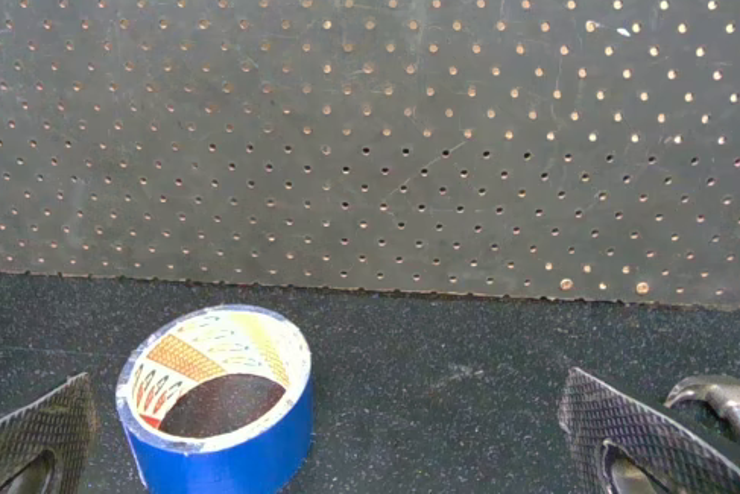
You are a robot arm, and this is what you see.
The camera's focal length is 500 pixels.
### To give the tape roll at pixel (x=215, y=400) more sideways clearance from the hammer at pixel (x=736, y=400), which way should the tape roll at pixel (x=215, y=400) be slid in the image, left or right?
left

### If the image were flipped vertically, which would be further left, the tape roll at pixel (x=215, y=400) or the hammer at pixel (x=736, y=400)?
the tape roll

